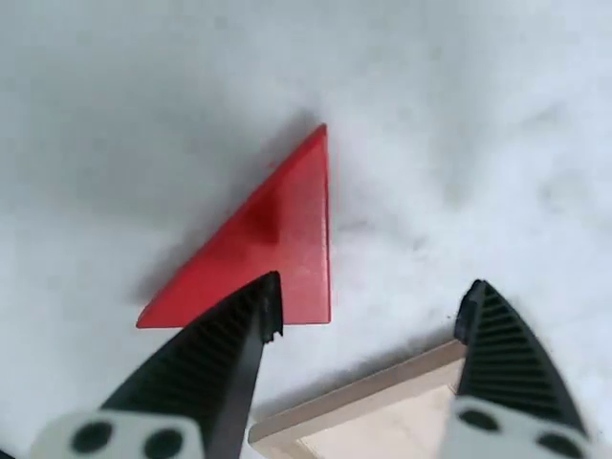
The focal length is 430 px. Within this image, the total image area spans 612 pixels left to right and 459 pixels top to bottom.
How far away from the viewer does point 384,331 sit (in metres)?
0.170

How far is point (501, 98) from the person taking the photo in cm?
11.8

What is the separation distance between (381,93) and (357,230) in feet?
0.150

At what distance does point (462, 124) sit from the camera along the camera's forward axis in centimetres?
12.2

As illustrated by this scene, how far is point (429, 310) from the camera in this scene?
16.3cm

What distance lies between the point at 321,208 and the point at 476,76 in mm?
57

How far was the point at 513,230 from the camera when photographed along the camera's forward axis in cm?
14.2

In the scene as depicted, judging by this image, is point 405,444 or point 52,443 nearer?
point 52,443

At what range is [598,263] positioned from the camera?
0.148 meters

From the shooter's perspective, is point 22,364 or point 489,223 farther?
point 22,364

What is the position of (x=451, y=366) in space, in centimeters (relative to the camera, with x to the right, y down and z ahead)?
(5.1, 5.2, 16.4)

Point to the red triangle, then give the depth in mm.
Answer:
(278, 244), 143 mm

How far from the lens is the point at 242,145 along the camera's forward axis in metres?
0.128

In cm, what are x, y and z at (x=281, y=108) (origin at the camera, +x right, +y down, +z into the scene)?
(-1.0, -3.4, 12.1)

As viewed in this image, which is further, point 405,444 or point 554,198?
point 405,444

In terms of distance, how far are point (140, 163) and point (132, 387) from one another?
72mm

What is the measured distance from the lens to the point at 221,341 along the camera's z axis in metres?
0.100

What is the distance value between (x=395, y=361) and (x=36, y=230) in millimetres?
143
